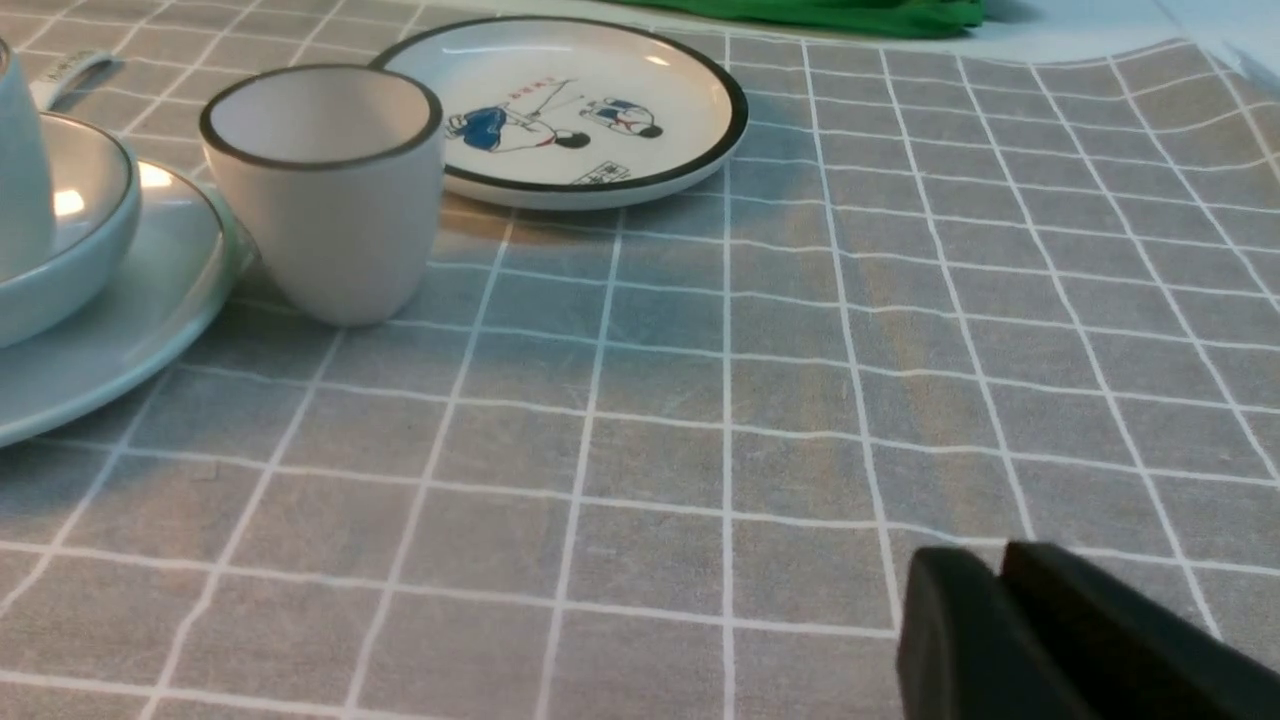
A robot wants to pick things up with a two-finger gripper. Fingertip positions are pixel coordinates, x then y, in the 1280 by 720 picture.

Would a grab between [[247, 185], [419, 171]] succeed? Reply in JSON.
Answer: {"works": false, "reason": "too_narrow"}

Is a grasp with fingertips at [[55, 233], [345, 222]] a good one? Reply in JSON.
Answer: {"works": false, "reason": "slips"}

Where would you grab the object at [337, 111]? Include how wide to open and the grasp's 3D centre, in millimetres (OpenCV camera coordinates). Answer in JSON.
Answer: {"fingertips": [[198, 202], [465, 176]], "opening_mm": 90, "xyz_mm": [-113, -67, 322]}

